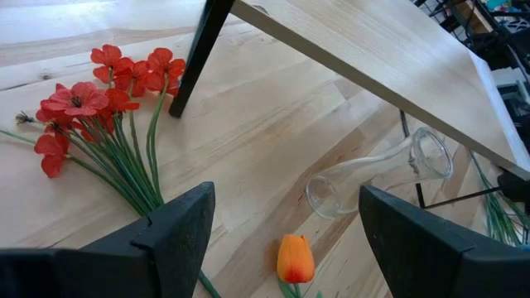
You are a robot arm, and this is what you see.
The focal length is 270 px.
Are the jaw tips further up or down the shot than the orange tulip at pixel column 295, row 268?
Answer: up
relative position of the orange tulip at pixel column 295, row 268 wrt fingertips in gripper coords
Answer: right 15 millimetres, down 130 millimetres and forward 98 millimetres
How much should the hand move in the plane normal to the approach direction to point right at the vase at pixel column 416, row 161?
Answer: right 122 millimetres and down 34 millimetres
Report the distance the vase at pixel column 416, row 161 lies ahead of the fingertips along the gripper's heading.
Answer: approximately 122 millimetres
